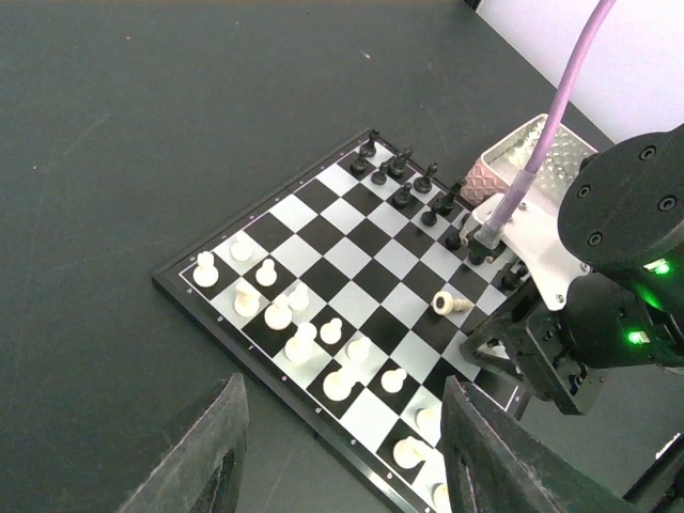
Q1. Compute the distance between the fingertips and the white pawn at (205, 275). Use cm. No need to be exact. Digits only.
A1. 24

Q2. left or right for the board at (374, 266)
A2. right

Q3. How far left or right of the fingertips is the tiny cream-white pawn at (279, 314)? Use cm. No need to be exact. Digits only. Count right as positive.
A3. -5

